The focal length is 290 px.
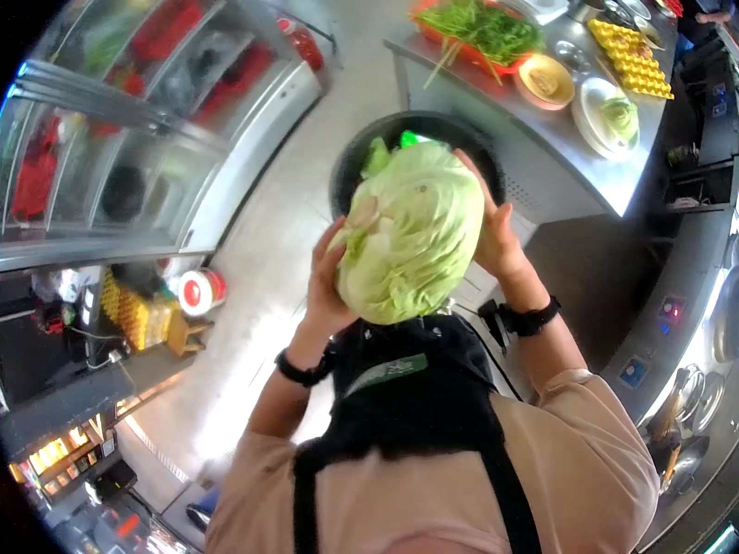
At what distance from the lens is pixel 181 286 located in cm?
137.6

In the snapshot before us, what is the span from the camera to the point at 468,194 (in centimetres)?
22.7

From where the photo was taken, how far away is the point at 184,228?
1.155 m

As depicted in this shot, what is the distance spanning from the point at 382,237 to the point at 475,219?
0.276 feet

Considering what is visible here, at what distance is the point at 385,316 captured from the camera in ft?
0.859

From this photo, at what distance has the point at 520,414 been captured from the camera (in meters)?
0.242

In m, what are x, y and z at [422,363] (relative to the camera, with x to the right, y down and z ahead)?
(0.074, 0.124, 0.390)

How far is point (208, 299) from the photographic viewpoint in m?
1.322

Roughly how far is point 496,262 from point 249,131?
1.306m

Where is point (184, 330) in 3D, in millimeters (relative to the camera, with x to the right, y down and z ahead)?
(-1159, 323, 1471)

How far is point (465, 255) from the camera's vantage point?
0.228m

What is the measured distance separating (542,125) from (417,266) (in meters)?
0.613

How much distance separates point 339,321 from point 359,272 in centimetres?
11.2

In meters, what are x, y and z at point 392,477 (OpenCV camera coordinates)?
(0.014, 0.165, 0.191)

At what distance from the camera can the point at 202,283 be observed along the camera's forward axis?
135.7 centimetres

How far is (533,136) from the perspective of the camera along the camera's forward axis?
56.6cm
